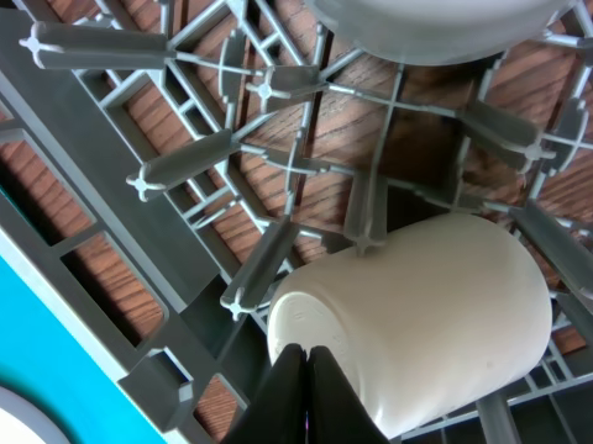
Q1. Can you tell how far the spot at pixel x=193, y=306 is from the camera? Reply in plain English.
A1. 0.199 metres.

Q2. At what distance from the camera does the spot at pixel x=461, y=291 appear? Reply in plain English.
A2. I'd say 0.131 metres.

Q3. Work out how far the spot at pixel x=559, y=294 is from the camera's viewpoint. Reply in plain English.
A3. It's 0.193 metres away.

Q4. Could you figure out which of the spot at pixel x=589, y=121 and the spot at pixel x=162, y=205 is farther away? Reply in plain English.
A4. The more distant is the spot at pixel x=162, y=205.

